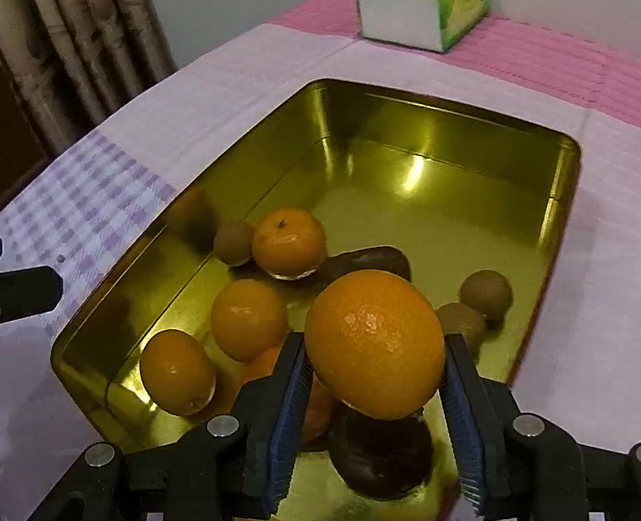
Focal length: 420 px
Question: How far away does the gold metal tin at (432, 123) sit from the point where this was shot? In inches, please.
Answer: 9.2 inches.

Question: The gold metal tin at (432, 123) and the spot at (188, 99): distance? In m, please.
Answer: 0.256 metres.

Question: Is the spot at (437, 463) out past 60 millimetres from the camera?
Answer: Yes.

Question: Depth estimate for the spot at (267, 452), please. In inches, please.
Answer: 3.0 inches.

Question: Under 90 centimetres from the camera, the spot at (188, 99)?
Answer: Yes.

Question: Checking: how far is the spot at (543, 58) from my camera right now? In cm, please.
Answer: 32.2 centimetres.

